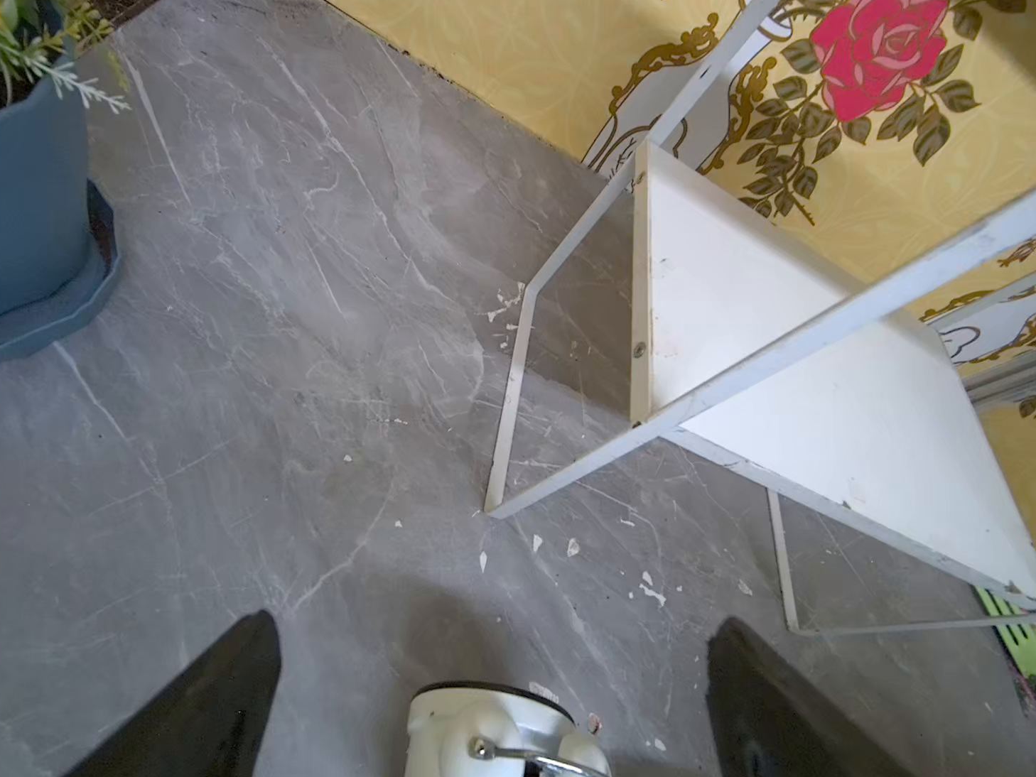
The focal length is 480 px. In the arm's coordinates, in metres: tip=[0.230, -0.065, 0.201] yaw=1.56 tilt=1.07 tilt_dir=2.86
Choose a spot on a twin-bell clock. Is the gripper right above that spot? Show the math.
Twin-bell clock: at (506, 749)
Spot straight below the gripper: (319, 666)
Gap right in the image ~ 0.056 m
Gap up in the image ~ -0.027 m
Image right, in the arm's axes = (cos(yaw), sin(yaw)) = (cos(1.56), sin(1.56)) = (0.011, 1.000)
Image up, in the arm's axes = (-sin(yaw), cos(yaw)) = (-1.000, 0.011)
Move = gap right * image right + gap up * image up = 0.056 * (0.011, 1.000) + (-0.027) * (-1.000, 0.011) = (0.028, 0.056) m
New position = tip + move = (0.230, -0.065) + (0.028, 0.056) = (0.258, -0.009) m
Length of the move = sqrt(0.028**2 + 0.056**2) = 0.063 m
Lined up (within 0.02 m)? 0.063 >= 0.02, so no
